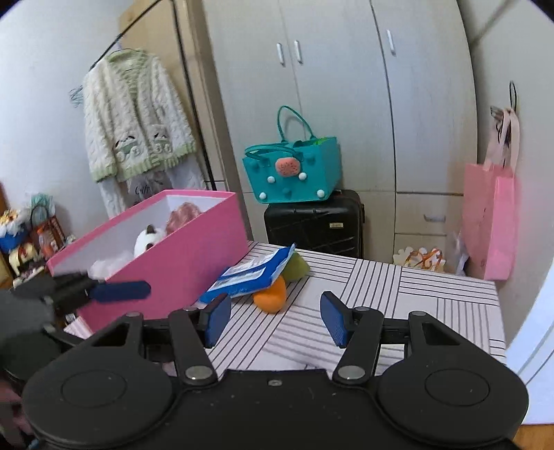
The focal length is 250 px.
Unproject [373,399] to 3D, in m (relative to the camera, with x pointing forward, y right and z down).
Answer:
(0.046, 0.022, 0.035)

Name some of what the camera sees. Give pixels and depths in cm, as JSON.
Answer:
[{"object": "orange plush", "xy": [272, 298], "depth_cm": 29.8}, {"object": "blue packet", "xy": [255, 273], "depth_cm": 30.9}]

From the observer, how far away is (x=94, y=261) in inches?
15.26

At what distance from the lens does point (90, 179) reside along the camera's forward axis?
4.489ft

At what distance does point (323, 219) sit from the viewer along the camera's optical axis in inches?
35.12

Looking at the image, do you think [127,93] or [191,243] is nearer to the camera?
[191,243]

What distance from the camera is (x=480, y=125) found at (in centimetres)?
66.1

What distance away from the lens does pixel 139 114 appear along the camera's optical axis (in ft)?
3.33

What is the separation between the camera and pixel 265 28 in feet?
2.56

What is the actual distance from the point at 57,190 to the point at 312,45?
5.308ft

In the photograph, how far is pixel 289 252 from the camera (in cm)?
32.0

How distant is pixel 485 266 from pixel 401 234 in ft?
1.85

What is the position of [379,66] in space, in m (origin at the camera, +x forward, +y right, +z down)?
(0.721, 0.380, -0.633)

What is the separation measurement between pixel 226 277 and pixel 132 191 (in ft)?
5.00

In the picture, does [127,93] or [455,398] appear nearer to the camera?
[455,398]

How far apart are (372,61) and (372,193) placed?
0.54m

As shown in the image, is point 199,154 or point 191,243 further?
point 199,154

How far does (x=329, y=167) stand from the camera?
87.3 centimetres
